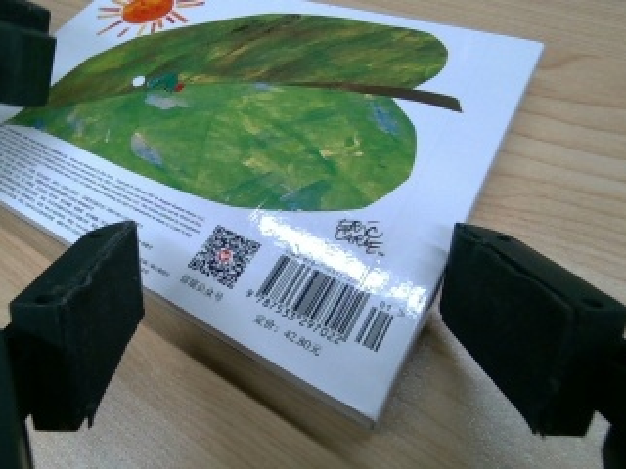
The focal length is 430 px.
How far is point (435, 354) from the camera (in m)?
0.105
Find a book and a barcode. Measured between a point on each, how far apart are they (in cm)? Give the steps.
Book: pixel (280, 129), depth ≈ 12.4 cm
Barcode: pixel (300, 288), depth ≈ 9.4 cm
Gap across the image ≈ 4.2 cm
Depth gap = 12.4 - 9.4 = 3.0 cm
Total distance = √(gap across the image² + depth gap²) = √(4.2² + 3.0²) = 5.2 cm
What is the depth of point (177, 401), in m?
0.109
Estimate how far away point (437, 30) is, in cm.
14.8
